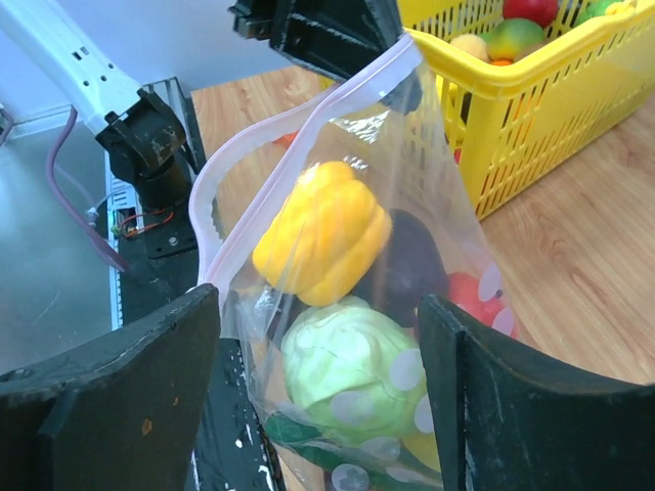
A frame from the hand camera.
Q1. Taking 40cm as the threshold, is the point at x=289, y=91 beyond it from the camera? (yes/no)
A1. Yes.

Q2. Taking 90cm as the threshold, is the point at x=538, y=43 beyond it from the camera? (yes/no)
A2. No.

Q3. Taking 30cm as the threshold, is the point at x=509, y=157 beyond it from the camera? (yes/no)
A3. Yes.

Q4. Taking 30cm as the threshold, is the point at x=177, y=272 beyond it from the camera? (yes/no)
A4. Yes.

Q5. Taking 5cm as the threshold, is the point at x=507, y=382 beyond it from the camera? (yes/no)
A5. Yes.

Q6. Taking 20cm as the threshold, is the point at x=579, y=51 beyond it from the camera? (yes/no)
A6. Yes.

